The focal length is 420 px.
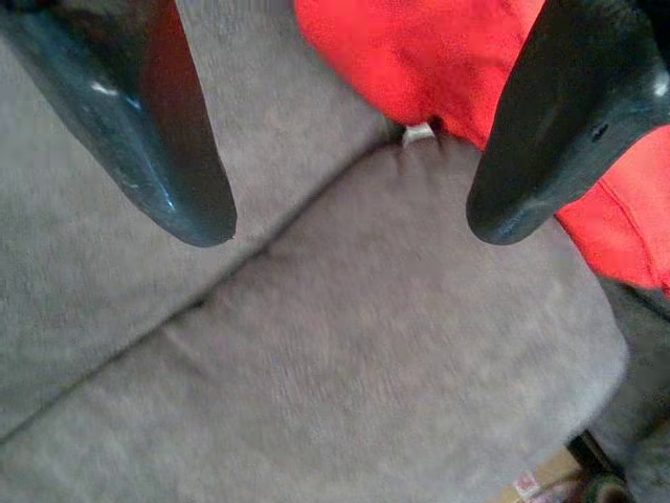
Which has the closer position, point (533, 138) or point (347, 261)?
point (533, 138)

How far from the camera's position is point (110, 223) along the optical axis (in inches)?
9.59

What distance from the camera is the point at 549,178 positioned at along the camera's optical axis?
0.071 meters

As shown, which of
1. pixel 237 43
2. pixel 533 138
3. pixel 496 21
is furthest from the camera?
pixel 237 43

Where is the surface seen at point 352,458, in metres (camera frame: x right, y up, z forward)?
(0.009, -0.133, 0.263)

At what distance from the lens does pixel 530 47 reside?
0.072 meters

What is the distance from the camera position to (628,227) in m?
0.250

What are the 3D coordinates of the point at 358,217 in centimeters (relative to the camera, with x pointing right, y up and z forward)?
(1.3, 1.9, 25.7)

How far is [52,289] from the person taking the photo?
259 mm

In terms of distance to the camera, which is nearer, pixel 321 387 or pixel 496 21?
pixel 496 21

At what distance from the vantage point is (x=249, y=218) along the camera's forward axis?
27.8cm

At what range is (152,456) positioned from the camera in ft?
0.937

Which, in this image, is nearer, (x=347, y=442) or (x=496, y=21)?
(x=496, y=21)

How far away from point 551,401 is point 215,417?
221 millimetres

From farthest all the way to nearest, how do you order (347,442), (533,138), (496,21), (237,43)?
(347,442) > (237,43) > (496,21) > (533,138)

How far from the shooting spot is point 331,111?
263mm

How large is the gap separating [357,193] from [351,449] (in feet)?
0.529

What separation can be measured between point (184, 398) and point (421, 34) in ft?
0.844

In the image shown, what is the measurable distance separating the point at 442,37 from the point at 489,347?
6.69 inches

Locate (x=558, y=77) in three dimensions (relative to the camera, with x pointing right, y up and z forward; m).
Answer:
(0.035, 0.027, 0.065)

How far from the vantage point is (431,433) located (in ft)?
0.850

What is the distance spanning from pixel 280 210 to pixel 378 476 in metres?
0.187

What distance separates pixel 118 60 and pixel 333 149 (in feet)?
0.746
